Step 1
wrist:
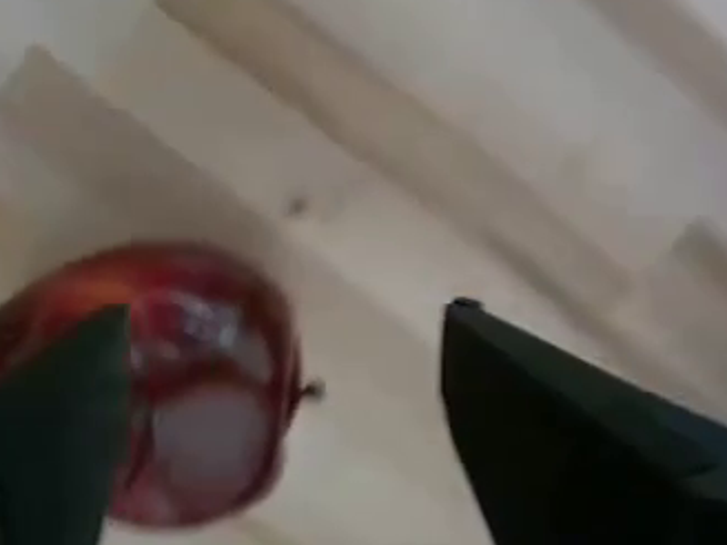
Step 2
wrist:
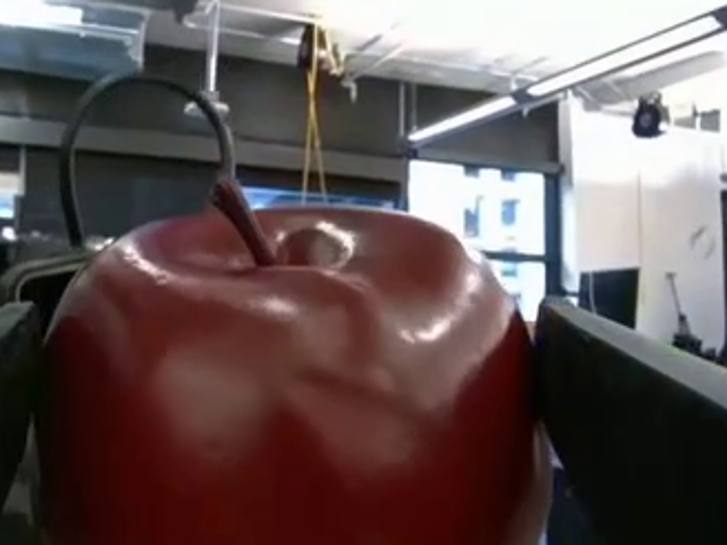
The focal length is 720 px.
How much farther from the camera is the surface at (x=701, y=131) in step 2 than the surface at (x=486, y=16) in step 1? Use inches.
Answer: 198.8 in
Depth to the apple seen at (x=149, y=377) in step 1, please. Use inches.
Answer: 6.6 in
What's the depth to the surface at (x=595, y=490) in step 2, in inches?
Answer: 3.9 in
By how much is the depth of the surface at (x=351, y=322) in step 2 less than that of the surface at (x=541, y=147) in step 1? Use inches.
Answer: 6.0 in
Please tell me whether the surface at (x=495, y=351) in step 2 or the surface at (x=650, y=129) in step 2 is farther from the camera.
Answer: The surface at (x=650, y=129) in step 2
